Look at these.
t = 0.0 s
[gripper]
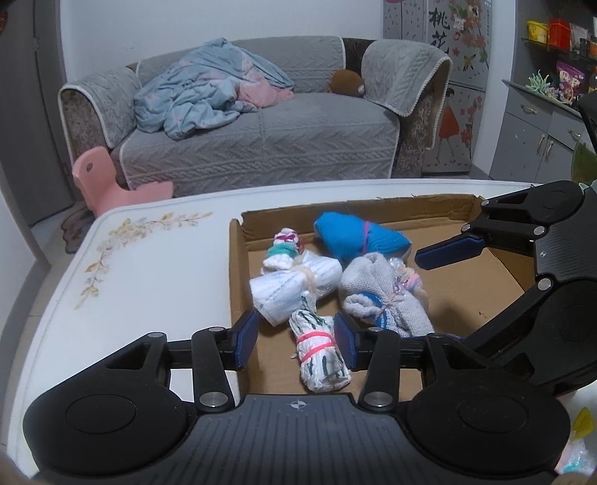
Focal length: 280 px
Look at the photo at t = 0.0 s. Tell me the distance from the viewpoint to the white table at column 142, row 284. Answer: 27.7 centimeters
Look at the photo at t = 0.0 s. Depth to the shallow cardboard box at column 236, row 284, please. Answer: 21.0 centimeters
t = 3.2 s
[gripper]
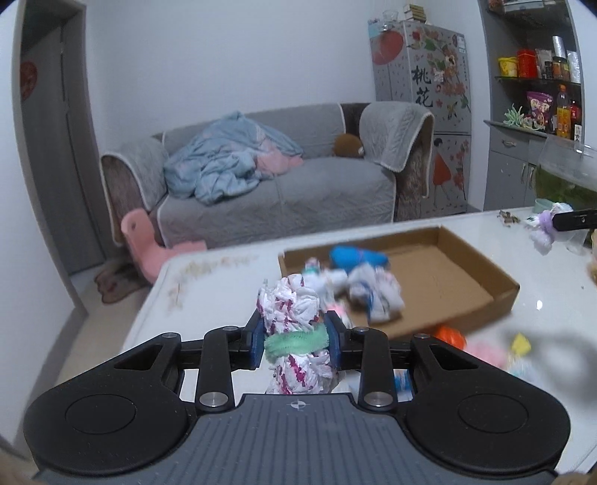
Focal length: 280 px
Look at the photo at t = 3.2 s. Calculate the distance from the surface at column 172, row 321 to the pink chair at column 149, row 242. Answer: 83.4 centimeters
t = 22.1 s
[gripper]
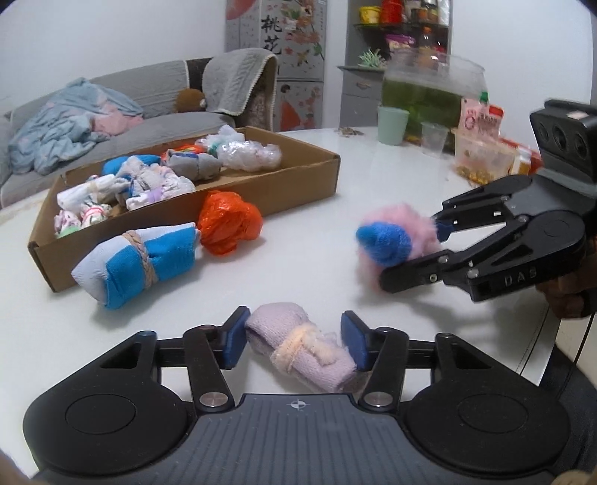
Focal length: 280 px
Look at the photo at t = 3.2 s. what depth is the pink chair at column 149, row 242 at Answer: 109.6 centimeters
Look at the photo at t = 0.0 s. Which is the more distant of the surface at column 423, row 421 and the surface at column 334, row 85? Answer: The surface at column 334, row 85
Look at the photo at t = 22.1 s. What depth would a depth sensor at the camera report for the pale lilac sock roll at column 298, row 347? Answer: 12.5 centimeters
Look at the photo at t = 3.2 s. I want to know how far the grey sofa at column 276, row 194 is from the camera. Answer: 124.0 centimeters
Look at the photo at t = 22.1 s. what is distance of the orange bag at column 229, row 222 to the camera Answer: 20.6 centimeters
